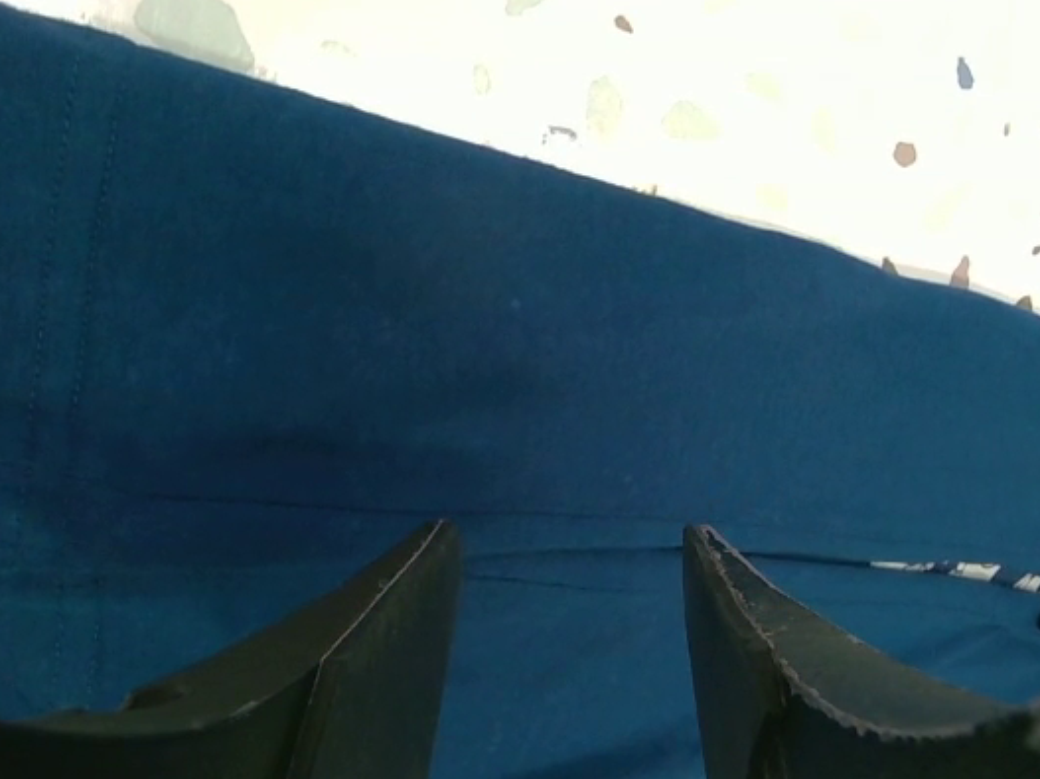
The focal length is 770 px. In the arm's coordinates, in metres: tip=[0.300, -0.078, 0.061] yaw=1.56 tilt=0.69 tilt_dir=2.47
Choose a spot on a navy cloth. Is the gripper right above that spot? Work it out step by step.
Navy cloth: at (285, 326)
Spot straight below the gripper: (490, 459)
Offset right in the image ≈ -0.042 m
Offset up in the image ≈ 0.037 m
Image right, in the arm's axes = (cos(yaw), sin(yaw)) = (cos(1.56), sin(1.56)) = (0.011, 1.000)
Image up, in the arm's axes = (-sin(yaw), cos(yaw)) = (-1.000, 0.011)
Move = offset right × image right + offset up × image up = -0.042 × (0.011, 1.000) + 0.037 × (-1.000, 0.011) = (-0.037, -0.042) m
Goal = tip + move = (0.300, -0.078) + (-0.037, -0.042) = (0.263, -0.120) m
Distance to move = √((-0.037)² + (-0.042)²) = 0.056 m
Lined up (within 0.02 m)? 0.056 ≥ 0.02, so no
